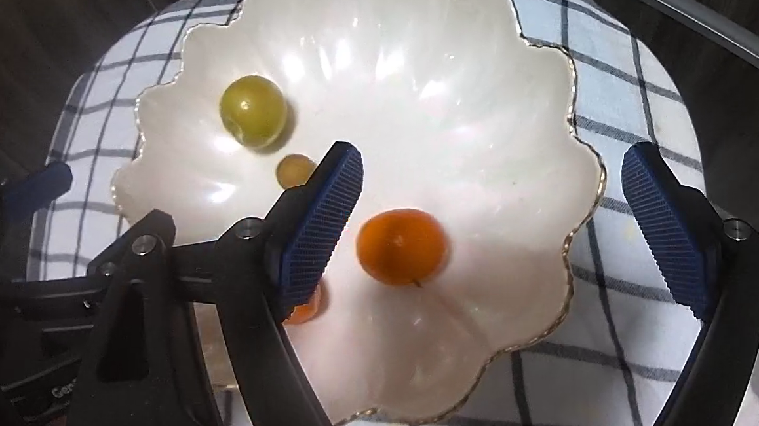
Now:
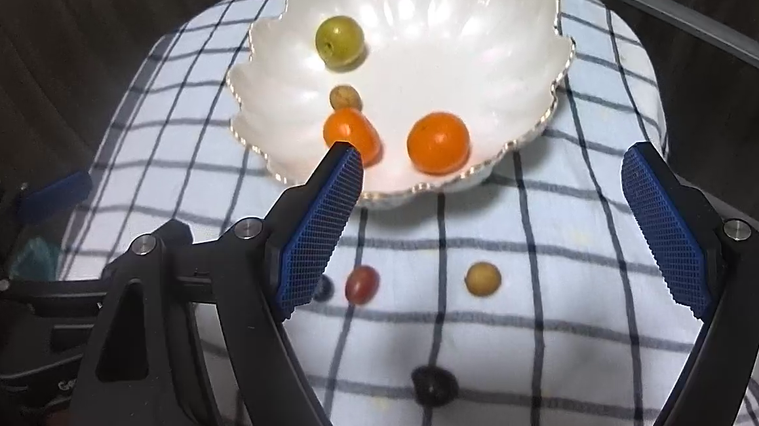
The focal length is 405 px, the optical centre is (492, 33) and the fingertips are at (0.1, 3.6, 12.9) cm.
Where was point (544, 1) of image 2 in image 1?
[551, 67]
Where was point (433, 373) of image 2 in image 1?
out of view
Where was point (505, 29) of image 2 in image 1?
[487, 94]
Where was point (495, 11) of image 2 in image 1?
[471, 65]
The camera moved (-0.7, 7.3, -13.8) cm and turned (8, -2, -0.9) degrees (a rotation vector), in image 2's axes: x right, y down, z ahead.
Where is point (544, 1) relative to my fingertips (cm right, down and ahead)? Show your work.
Match in image 1: (551, 67)
Lens distortion: small
With the camera's turn undone = (551, 67) rotated by (-8, 2, 0.9) degrees = (566, 126)
Parallax in y = 126 - 1 = 125 px
Pixels from centre = 126 - 33 = 93 px
Depth = (focal length * move down - pixels from centre * move ahead) / parallax = (405 * 7.3 - 93 * (-13.8)) / 125 = (2956.5 - (-1283.4)) / 125 = 4239.9 / 125 = 33.9 cm
Right of the camera = (x - centre x) * depth / focal length = (544 - 492) * 33.9 / 405 = 4.4 cm
Down from the camera = (y - centre y) * depth / focal length = (1 - 33) * 33.9 / 405 = -2.7 cm
From the fingertips = (right, down, depth) - fingertips = (4.4, -2.7, 33.9) - (0.1, 3.6, 12.9) = (4.3, -6.3, 21.0) cm
If I closed now, would that point be between the fingertips? no
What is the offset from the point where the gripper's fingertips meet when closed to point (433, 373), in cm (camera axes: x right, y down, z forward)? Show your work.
Match in image 1: out of view, so can't triangulate
Depth: about 16.1 cm
Right of the camera: about -3.2 cm
Down from the camera: about 18.6 cm
From the fingertips = (right, down, depth) - fingertips = (-3.2, 18.6, 16.1) - (0.1, 3.6, 12.9) = (-3.3, 15.0, 3.2) cm
If I closed now, would that point be between the fingertips? no
